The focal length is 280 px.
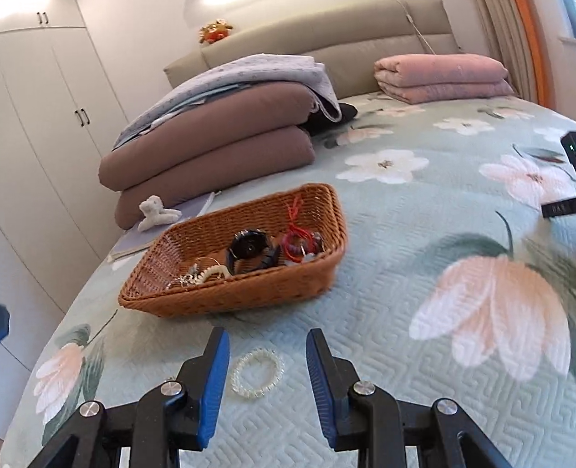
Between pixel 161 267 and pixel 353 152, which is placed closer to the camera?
pixel 161 267

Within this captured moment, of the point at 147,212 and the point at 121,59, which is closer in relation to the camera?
the point at 147,212

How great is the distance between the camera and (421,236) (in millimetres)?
329

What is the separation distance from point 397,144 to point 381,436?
2.292ft

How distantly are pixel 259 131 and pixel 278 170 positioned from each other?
11.2 centimetres

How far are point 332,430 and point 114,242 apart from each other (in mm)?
1752

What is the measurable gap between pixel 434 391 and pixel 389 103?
4.228ft

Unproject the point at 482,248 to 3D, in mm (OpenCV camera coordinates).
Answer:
(233, 10, 274)

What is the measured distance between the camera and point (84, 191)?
50.99 inches

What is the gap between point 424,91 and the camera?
1002 millimetres

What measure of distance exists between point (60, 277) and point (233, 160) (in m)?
1.093

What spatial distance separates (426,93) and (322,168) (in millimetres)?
794

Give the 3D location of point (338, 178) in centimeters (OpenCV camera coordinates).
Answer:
(10.4, -11.4, 55.6)

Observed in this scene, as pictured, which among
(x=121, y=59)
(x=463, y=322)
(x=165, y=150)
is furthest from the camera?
(x=121, y=59)

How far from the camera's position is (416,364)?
0.642ft

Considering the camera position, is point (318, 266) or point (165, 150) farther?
point (165, 150)

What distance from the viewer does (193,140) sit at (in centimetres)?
65.4

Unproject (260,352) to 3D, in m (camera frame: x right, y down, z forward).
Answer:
(-0.026, 0.113, 0.251)

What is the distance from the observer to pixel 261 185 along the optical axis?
65.5cm

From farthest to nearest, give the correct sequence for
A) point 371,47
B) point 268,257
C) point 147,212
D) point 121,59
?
point 121,59 > point 371,47 > point 147,212 > point 268,257

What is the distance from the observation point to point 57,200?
1085 millimetres

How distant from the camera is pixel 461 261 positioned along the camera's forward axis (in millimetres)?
270

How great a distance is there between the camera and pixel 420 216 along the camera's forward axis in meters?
0.364
